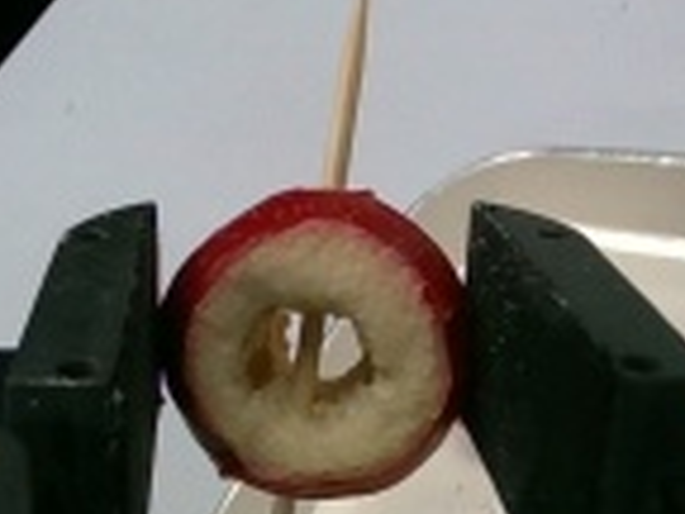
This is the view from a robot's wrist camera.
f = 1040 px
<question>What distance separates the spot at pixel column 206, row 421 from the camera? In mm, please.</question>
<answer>It's about 84 millimeters away.</answer>
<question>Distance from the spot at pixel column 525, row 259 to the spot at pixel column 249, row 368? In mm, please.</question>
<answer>I get 25 millimeters.</answer>
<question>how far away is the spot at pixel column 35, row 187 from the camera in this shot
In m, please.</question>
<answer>It's about 0.412 meters away.</answer>
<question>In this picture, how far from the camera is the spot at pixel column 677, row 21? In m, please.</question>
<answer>It's roughly 0.267 meters from the lens.</answer>
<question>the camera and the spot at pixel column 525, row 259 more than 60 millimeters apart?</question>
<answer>Yep</answer>
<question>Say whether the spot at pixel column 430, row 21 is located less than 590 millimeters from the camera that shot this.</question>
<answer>Yep</answer>
